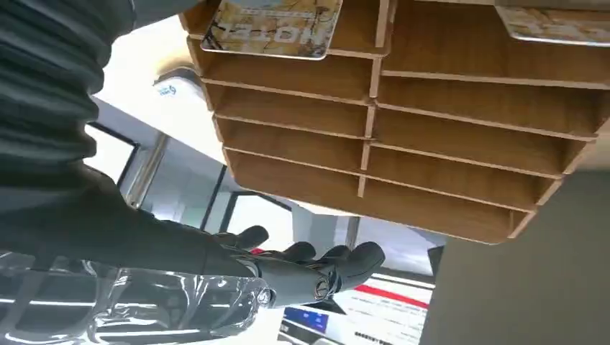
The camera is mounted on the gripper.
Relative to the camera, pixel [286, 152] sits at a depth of 21.0 cm.
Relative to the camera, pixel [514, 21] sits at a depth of 9.8 cm.
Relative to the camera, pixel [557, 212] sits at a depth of 31.6 cm.
